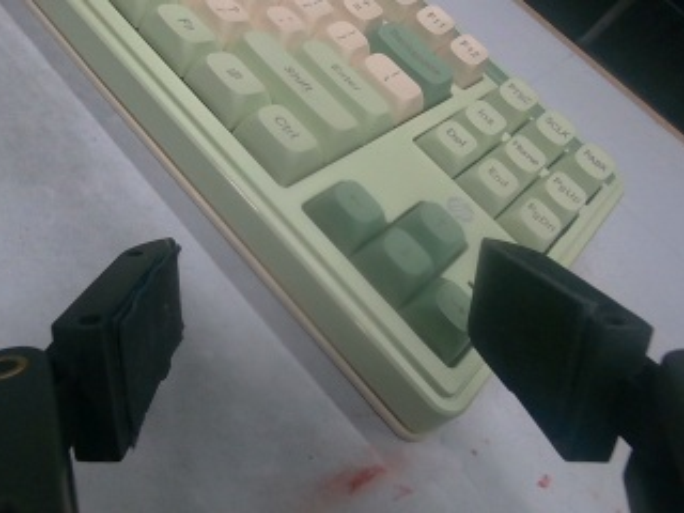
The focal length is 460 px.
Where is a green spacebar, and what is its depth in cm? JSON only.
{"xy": [296, 90], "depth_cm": 13.9}
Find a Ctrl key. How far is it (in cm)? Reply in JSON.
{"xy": [272, 133], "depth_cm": 12.7}
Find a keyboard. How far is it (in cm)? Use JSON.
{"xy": [364, 152], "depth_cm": 14.6}
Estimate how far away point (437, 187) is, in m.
0.149
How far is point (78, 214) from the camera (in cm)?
12.3
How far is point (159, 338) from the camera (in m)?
0.082
